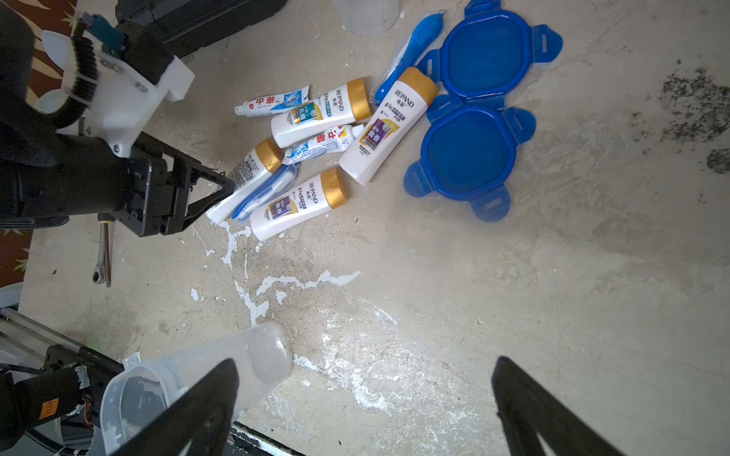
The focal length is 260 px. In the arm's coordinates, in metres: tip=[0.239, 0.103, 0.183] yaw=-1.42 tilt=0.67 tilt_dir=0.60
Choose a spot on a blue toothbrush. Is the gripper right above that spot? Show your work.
Blue toothbrush: at (265, 191)
Spot straight below the gripper: (420, 304)
Offset right in the picture ≈ -0.181 m
Offset up in the picture ≈ 0.118 m
Picture right, in the arm's axes = (cos(yaw), sin(yaw)) = (cos(-1.42), sin(-1.42)) = (0.150, -0.989)
Picture up, in the arm's axes = (-sin(yaw), cos(yaw)) = (0.989, 0.150)
Move = offset right × picture right + offset up × picture up = -0.181 × (0.150, -0.989) + 0.118 × (0.989, 0.150) = (0.090, 0.197) m
Target = tip + move = (0.239, 0.103) + (0.090, 0.197) = (0.329, 0.300) m
Length of the move = √(0.090² + 0.197²) = 0.217 m
Lined up (within 0.02 m)? 0.217 ≥ 0.02, so no
